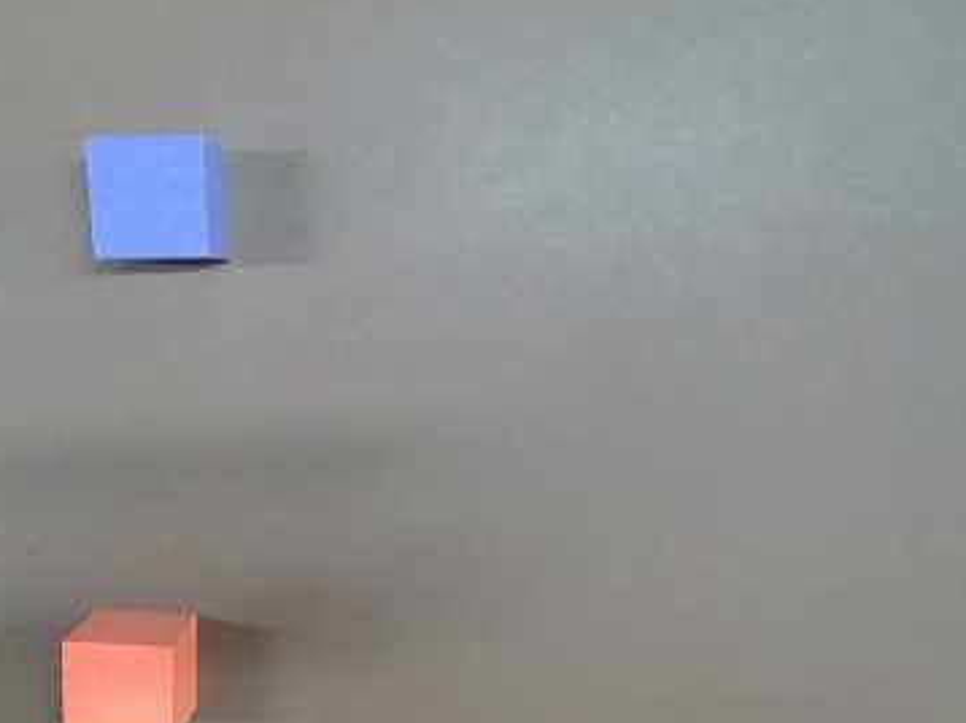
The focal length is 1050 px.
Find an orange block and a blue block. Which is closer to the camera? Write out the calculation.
Orange block: pixel (130, 664), depth ≈ 58.0 cm
Blue block: pixel (160, 187), depth ≈ 52.0 cm
Depths: 52.0 < 58.0
Closer: blue block
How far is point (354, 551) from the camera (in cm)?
62.5
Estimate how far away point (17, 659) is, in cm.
64.4
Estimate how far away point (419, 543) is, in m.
0.623
